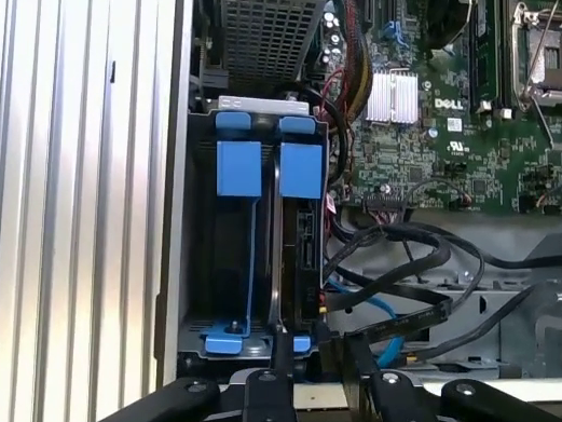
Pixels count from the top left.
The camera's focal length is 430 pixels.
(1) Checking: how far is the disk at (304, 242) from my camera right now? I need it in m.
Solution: The distance between the lens and the disk at (304, 242) is 0.207 meters.
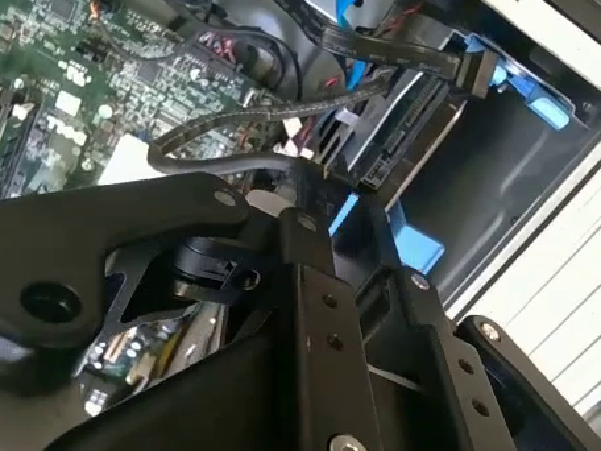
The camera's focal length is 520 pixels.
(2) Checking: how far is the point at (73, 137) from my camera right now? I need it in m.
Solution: The distance between the lens and the point at (73, 137) is 0.345 meters.
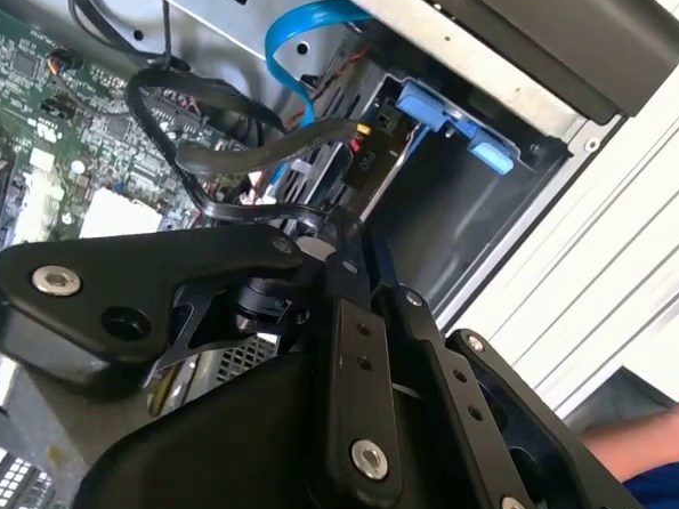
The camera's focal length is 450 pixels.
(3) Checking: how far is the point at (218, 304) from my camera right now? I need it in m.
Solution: The distance between the lens and the point at (218, 304) is 0.105 meters.
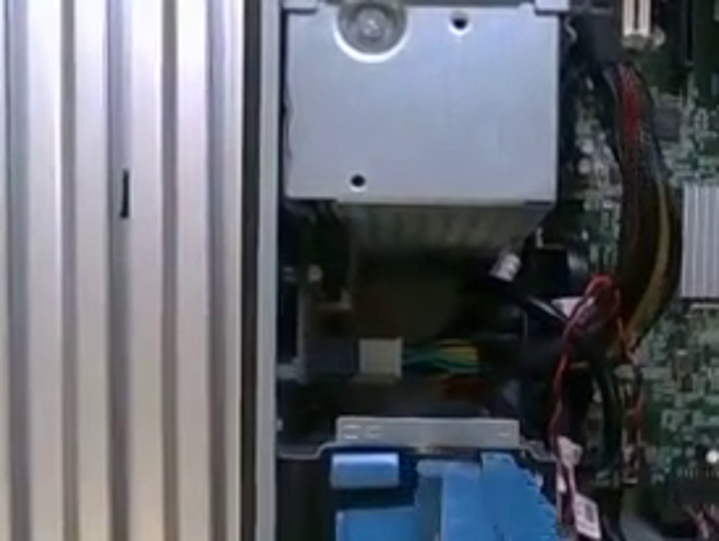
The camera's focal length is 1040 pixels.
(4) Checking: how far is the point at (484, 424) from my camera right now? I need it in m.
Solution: The distance between the lens and the point at (484, 424) is 0.247 meters.
